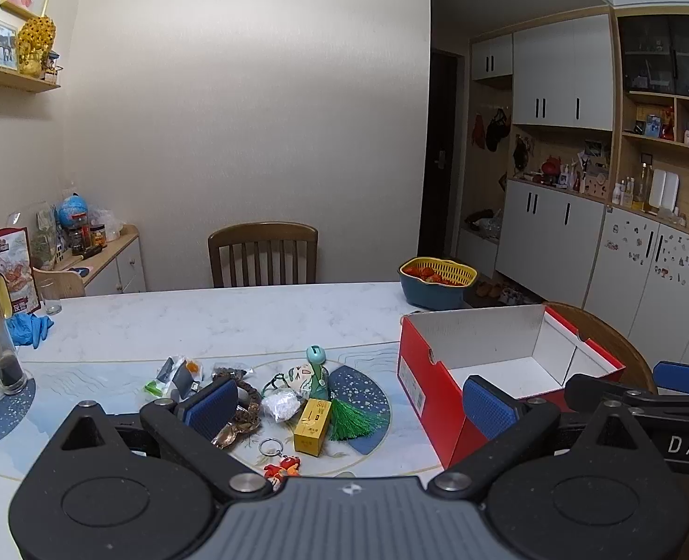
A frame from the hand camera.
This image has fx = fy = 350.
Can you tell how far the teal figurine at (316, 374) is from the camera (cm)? about 48.2 cm
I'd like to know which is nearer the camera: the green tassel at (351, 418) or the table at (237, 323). the green tassel
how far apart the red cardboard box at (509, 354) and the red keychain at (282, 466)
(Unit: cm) about 44.0 cm
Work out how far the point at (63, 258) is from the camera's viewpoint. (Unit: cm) about 97.5 cm
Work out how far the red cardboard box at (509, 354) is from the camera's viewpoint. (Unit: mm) about 577 mm
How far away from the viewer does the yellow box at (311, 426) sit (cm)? about 39.2 cm
